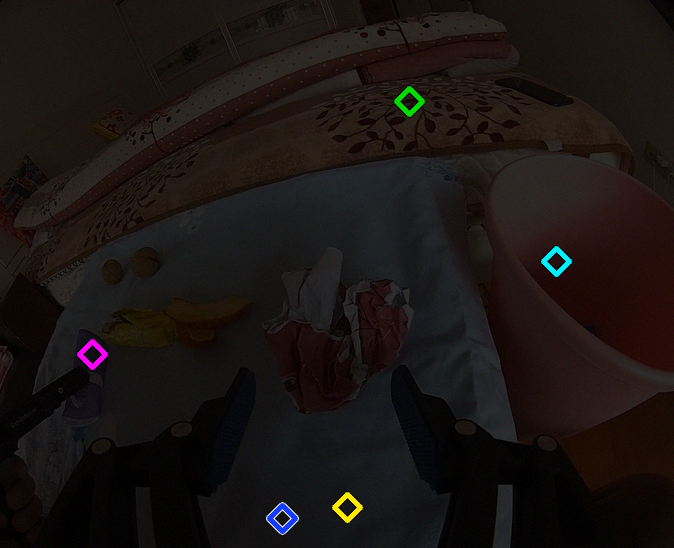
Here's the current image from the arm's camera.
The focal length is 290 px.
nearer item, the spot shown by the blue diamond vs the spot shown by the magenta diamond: the spot shown by the blue diamond
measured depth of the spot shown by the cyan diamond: 25.9 centimetres
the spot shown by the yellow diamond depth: 10.5 centimetres
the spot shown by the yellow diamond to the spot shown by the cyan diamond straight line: 31.3 centimetres
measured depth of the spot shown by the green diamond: 40.3 centimetres
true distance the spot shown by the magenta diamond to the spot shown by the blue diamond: 23.8 centimetres
